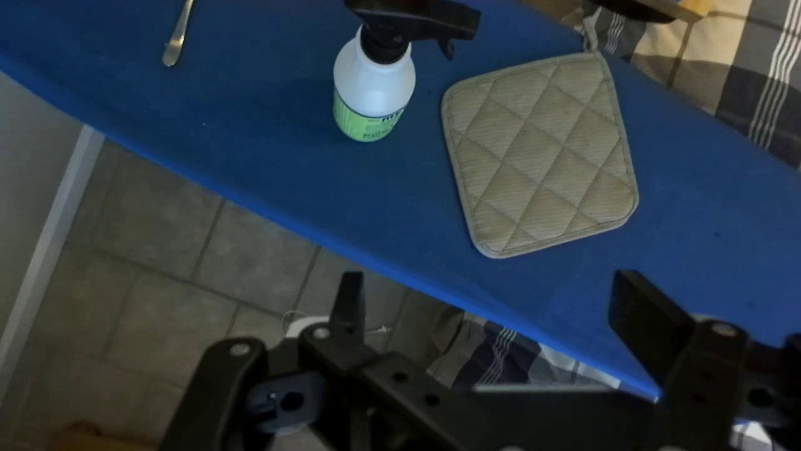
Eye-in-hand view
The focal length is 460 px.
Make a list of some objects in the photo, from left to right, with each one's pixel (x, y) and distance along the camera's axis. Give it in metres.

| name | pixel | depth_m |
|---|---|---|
| silver metal utensil | [171, 54] | 0.472 |
| white spray bottle | [374, 73] | 0.338 |
| plaid fabric | [475, 351] | 0.945 |
| beige quilted potholder | [540, 158] | 0.527 |
| plaid fabric | [738, 64] | 0.765 |

